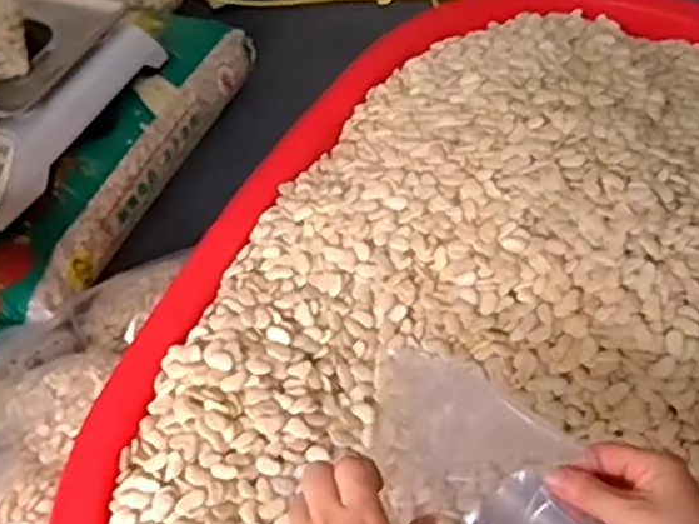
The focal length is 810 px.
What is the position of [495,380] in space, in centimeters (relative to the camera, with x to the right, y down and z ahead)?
(13.3, 10.7, 72.0)

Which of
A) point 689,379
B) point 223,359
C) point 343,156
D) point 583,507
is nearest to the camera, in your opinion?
point 583,507

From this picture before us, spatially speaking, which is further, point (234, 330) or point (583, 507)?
point (234, 330)

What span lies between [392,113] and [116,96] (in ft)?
1.438

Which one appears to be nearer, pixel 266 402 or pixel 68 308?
pixel 266 402

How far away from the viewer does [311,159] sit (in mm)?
922

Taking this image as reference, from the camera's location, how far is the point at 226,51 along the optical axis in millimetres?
1291

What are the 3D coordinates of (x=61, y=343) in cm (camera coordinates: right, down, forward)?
(-34.3, 9.8, 100.4)

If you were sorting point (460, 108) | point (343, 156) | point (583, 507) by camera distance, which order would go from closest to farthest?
point (583, 507)
point (460, 108)
point (343, 156)

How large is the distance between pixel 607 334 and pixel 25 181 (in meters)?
0.703

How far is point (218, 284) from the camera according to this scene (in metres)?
0.813

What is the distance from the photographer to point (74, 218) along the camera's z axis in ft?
3.495

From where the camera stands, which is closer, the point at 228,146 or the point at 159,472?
the point at 159,472

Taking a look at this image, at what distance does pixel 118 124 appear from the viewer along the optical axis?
1142 mm

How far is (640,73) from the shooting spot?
84.3cm

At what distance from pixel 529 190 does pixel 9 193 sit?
620mm

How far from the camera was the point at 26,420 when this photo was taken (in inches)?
34.72

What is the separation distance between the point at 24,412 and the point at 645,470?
67.2 cm

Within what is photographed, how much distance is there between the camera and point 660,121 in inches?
31.00

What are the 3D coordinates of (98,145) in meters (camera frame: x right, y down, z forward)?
(-0.334, -0.155, 1.121)

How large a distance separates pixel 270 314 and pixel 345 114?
0.295m

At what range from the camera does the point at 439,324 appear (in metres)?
0.753

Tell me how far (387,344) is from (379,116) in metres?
0.292
